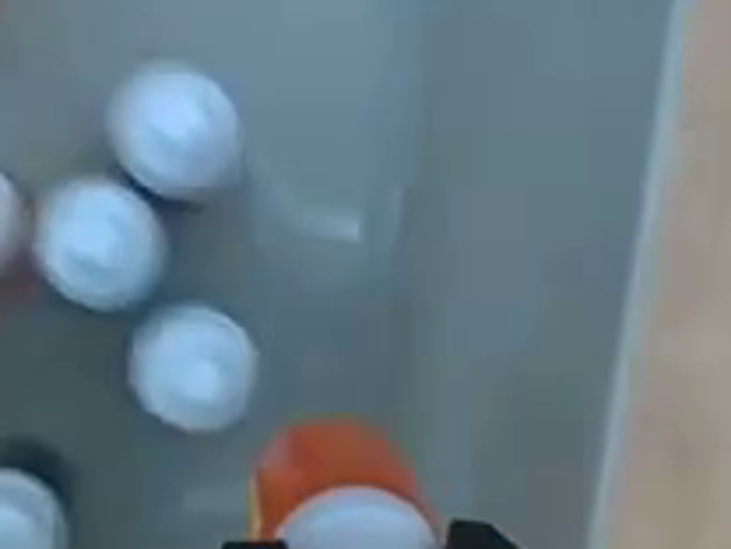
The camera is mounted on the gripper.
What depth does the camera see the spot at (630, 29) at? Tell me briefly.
Seen from the camera, the spot at (630, 29) lies at a depth of 8.4 inches.
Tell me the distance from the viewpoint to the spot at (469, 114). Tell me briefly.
The camera sees the spot at (469, 114) at a depth of 8.1 inches.
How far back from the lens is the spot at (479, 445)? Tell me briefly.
The camera is separated from the spot at (479, 445) by 8.2 inches.
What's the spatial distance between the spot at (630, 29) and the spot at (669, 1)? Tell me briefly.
Between the spot at (630, 29) and the spot at (669, 1), the distance is 0.4 inches.
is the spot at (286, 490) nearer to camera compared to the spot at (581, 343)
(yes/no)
yes
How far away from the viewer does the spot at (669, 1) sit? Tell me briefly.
From where the picture was taken, the spot at (669, 1) is about 8.5 inches away.
